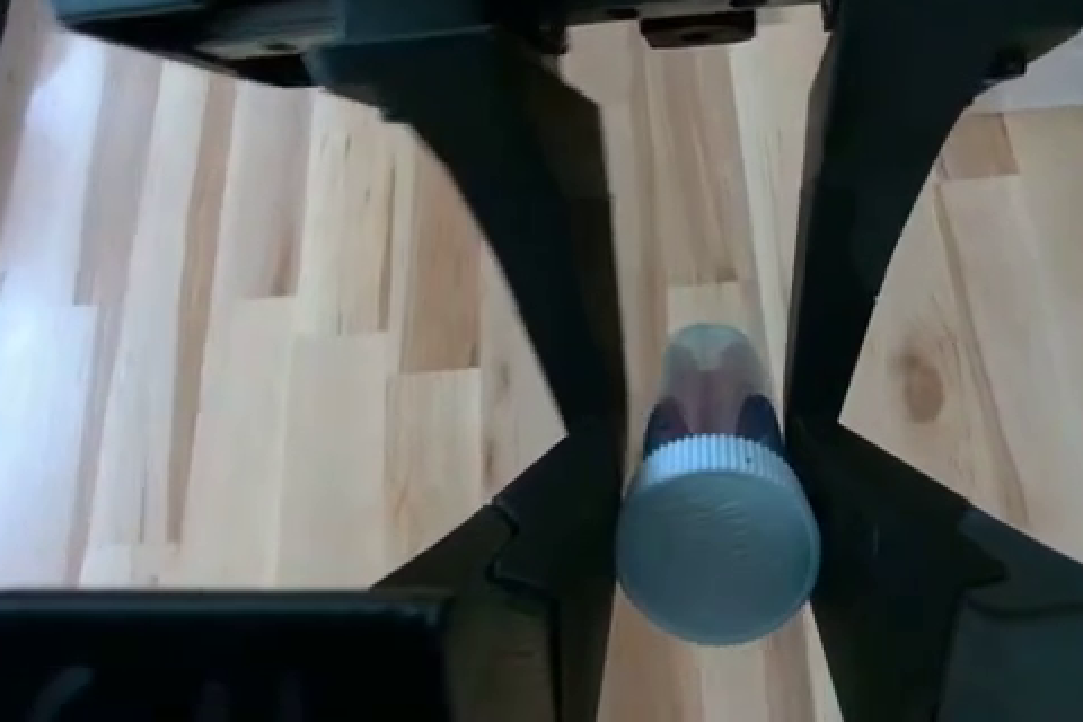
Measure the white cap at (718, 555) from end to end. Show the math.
Real size ~ 2.6 cm
Edge pixels: (718, 436), (718, 644)
Size in pixels = 644 - 436 = 208 px
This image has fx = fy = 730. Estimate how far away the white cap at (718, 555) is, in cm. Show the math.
Distance from the camera = focal length * real size / size in pixels = 730 * 2.6 / 208 = 9.1 cm
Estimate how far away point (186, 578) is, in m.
0.316
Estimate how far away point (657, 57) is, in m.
0.388
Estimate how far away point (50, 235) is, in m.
0.374
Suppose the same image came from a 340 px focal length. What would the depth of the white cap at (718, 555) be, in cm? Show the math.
Distance from the camera = focal length * real size / size in pixels = 340 * 2.6 / 208 = 4.2 cm
